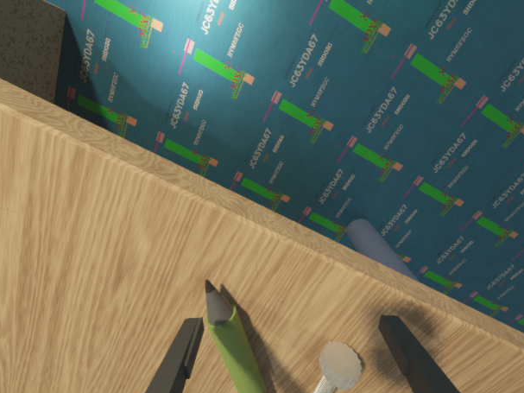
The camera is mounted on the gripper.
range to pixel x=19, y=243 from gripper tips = 0.15 metres
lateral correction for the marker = Left
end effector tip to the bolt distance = 0.05 metres
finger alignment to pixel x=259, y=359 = 0.02 metres left / 0.07 metres down
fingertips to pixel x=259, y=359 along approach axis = 0.03 metres
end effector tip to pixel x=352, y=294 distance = 0.05 metres
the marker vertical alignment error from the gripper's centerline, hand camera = 0.04 metres down
